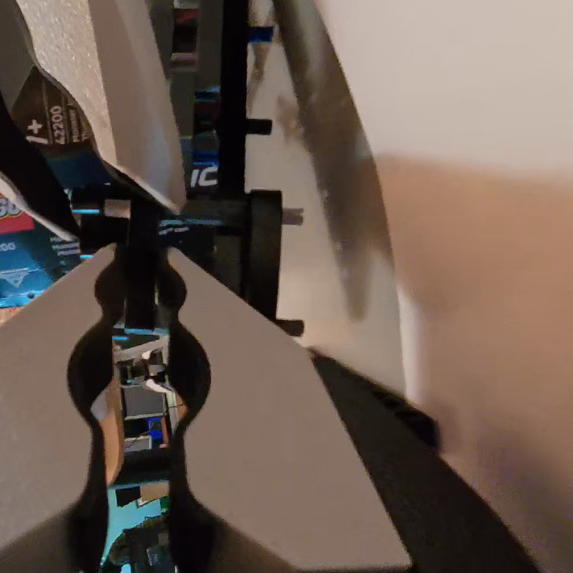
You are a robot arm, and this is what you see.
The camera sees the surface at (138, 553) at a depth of 197.2 cm.
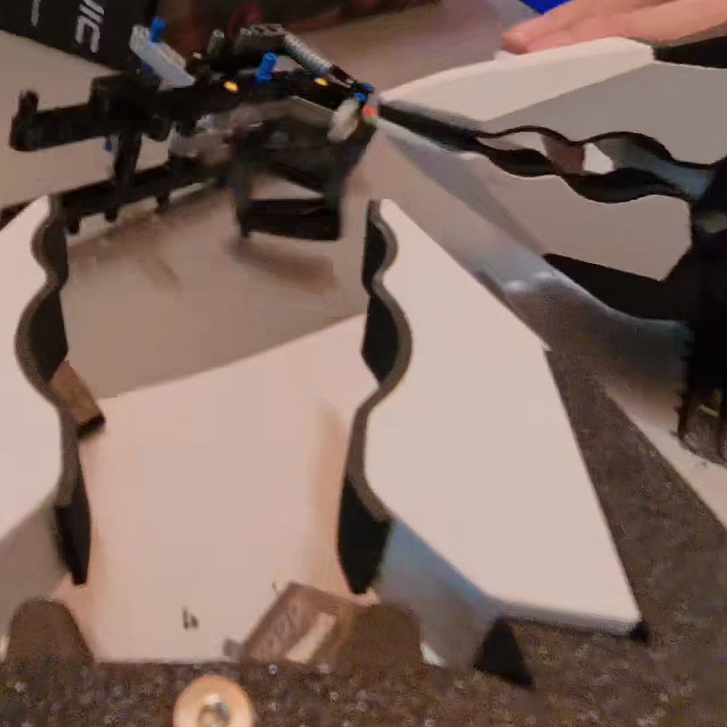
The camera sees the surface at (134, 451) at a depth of 18.1 cm.
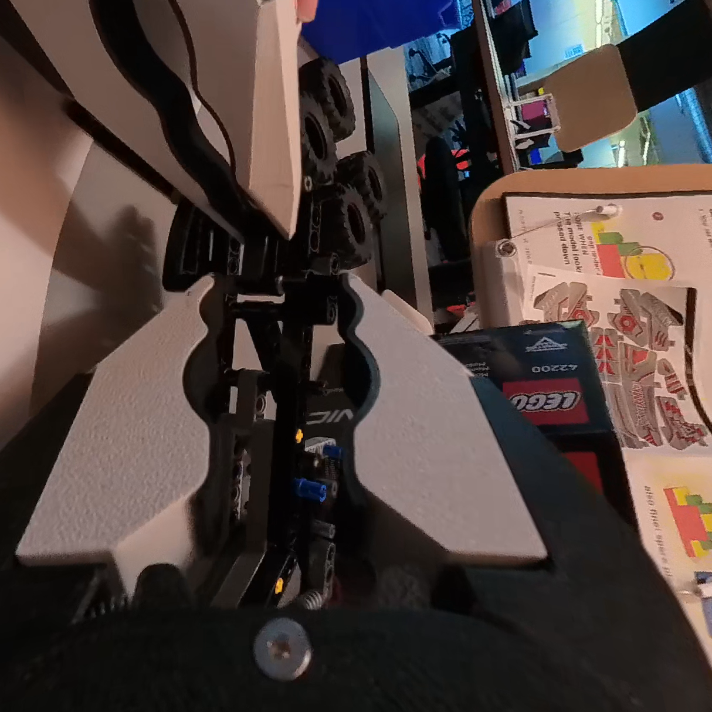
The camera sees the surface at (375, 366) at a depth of 9.7 cm.
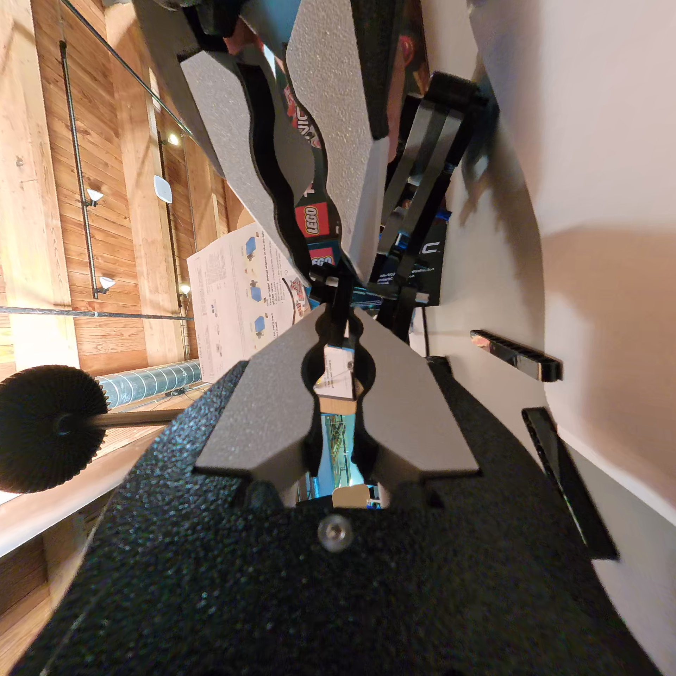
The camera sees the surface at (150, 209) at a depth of 330.0 cm.
